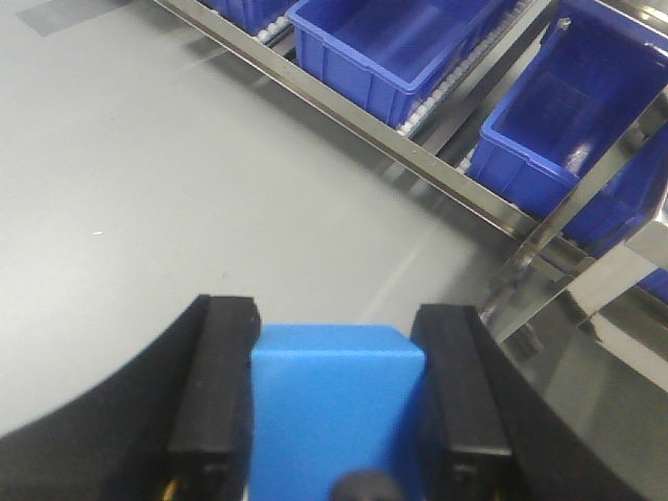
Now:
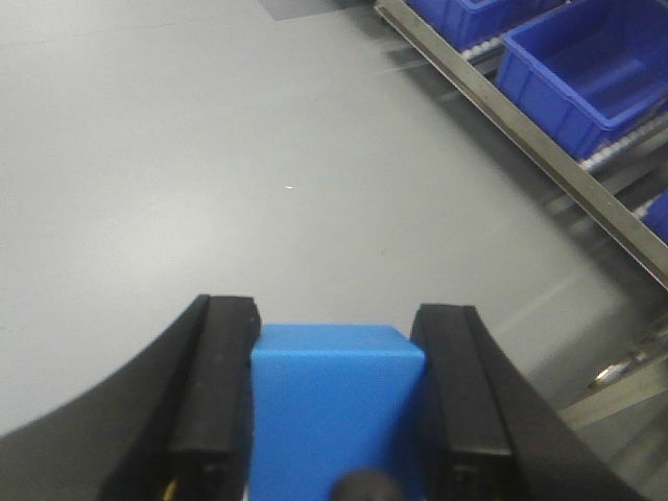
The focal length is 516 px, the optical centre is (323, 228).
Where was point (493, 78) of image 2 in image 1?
[294, 58]
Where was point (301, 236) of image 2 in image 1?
[130, 287]
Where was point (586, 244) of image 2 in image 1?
[428, 204]
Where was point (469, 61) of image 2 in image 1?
[265, 43]
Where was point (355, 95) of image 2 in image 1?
[158, 104]
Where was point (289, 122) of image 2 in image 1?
[86, 155]
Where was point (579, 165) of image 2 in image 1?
[398, 131]
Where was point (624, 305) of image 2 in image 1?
[475, 253]
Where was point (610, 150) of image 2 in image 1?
[424, 108]
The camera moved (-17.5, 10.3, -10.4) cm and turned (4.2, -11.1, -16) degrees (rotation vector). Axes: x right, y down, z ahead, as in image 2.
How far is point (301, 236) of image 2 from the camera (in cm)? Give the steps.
Same point in image 1: (130, 287)
Lens distortion: small
Corrected for the turn = (130, 287) rotated by (-4.2, 11.1, 16) degrees = (222, 281)
Parallax in x = 222 - 301 = -79 px
Pixels from centre = 222 - 323 = -101 px
Depth = (focal length · move right - pixels from centre · move ahead) / parallax = (516 · (-17.5) - (-101) · (-10.4)) / (-79) = (-9030 - 1050.4) / (-79) = -10080.4 / (-79) = 127.6 cm
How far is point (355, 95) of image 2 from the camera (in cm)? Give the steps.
Same point in image 1: (158, 104)
Lens distortion: small
Corrected for the turn = (158, 104) rotated by (-4.2, 11.1, 16) degrees = (296, 122)
Parallax in x = 296 - 355 = -59 px
Pixels from centre = 296 - 323 = -27 px
Depth = (focal length · move right - pixels from centre · move ahead) / parallax = (516 · (-17.5) - (-27) · (-10.4)) / (-59) = (-9030 - 280.8) / (-59) = -9310.8 / (-59) = 157.8 cm
